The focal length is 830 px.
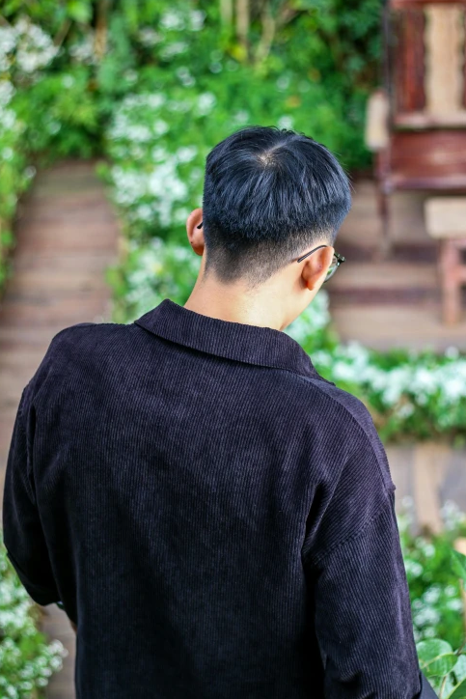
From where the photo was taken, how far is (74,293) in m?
4.04

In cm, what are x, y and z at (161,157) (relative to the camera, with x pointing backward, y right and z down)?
(-407, -35, -93)

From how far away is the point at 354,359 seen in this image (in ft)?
11.0

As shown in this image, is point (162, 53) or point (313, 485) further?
point (162, 53)

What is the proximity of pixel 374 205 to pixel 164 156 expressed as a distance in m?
1.26

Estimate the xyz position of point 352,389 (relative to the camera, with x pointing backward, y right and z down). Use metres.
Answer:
(-3.13, 0.45, 0.15)

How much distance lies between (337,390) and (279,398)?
72mm

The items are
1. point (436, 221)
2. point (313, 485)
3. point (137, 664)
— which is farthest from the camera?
point (436, 221)

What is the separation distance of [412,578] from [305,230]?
1.61 m

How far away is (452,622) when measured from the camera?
6.84ft

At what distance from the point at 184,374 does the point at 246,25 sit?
4759mm

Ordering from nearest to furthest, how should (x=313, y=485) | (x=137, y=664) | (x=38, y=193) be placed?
(x=313, y=485), (x=137, y=664), (x=38, y=193)

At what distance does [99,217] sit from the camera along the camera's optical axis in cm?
449

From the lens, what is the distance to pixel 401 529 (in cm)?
258

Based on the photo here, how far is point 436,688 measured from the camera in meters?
1.41

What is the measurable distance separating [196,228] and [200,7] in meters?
4.71

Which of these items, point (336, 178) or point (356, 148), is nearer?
point (336, 178)

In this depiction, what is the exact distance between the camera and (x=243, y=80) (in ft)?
15.6

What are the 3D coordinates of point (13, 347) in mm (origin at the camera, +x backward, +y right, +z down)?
(-3758, -984, -11)

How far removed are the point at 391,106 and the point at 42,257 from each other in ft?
6.11

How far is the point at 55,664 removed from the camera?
222 cm

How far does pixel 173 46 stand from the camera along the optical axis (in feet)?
16.1

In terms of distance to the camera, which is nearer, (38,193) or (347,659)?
(347,659)
